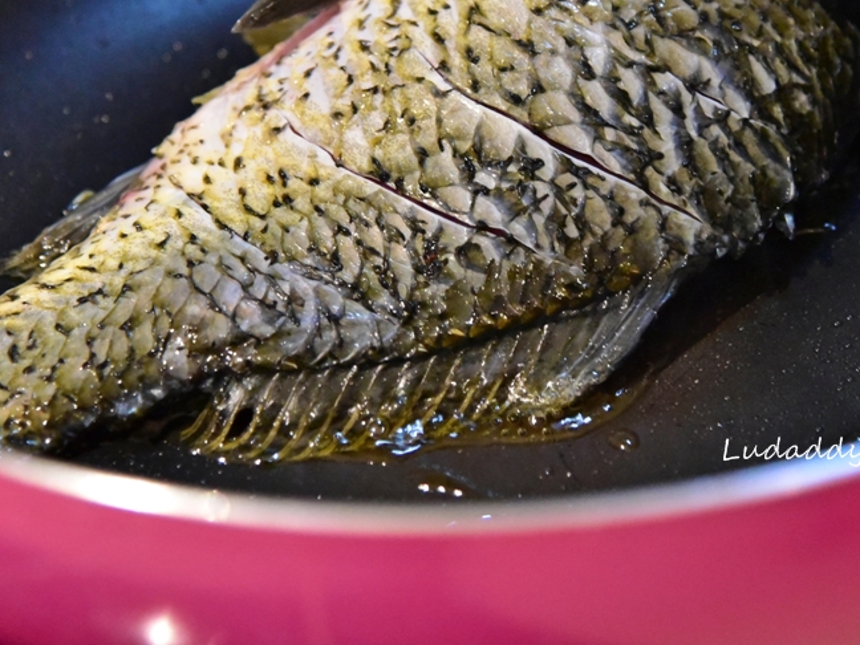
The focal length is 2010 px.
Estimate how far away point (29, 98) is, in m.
0.375
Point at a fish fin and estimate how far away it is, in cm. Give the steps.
Pixel: (429, 390)
Endpoints: (183, 441), (673, 288)
Span in pixels = √((673 - 183)² + (441 - 288)²) = 513 px
Real span ≈ 8.4 cm
Depth = focal length × real span / span in pixels = 2010 × 8.4 / 513 = 32.9 cm
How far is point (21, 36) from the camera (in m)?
0.380
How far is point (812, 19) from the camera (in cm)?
34.9
